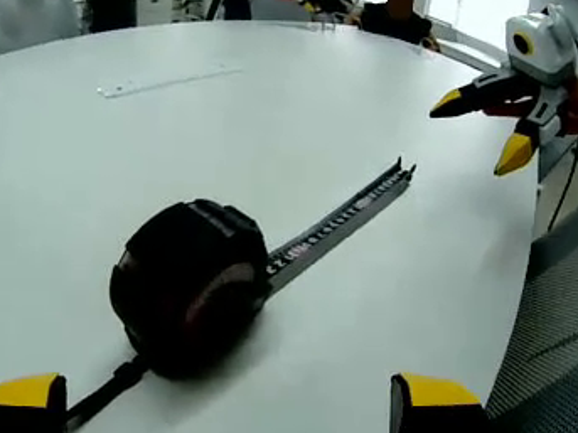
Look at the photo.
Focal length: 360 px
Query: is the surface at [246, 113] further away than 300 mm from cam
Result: Yes
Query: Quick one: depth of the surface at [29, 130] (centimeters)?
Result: About 36.1 cm
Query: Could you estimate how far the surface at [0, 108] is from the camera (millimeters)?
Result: About 404 mm
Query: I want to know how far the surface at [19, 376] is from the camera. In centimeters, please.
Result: About 14.5 cm
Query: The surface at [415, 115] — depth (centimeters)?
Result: About 63.4 cm
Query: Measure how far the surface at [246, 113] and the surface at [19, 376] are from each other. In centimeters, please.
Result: About 42.4 cm
